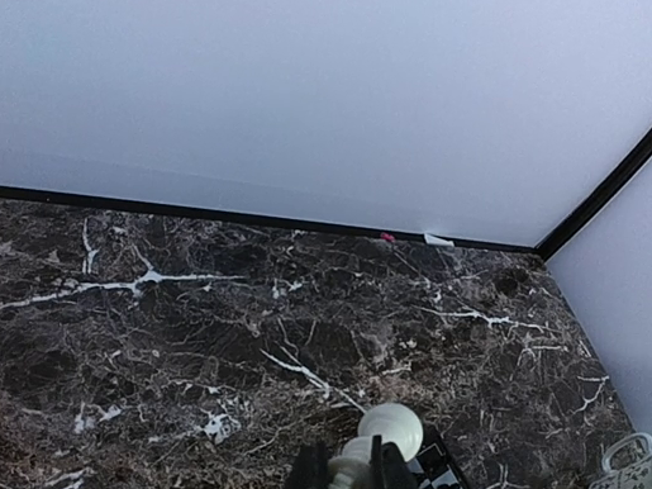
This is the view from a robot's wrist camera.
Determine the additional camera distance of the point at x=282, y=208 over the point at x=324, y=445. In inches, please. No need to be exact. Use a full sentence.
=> The camera's distance to the point at x=282, y=208 is greater than its distance to the point at x=324, y=445 by 7 inches.
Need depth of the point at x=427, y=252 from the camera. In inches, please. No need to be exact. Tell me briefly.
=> The camera depth at the point at x=427, y=252 is 26 inches.
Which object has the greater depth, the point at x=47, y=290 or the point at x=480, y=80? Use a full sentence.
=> Comparing the point at x=47, y=290 with the point at x=480, y=80, the object at greater depth is the point at x=480, y=80.
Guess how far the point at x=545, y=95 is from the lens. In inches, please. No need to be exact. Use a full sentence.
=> Looking through the camera, the point at x=545, y=95 is about 21 inches away.
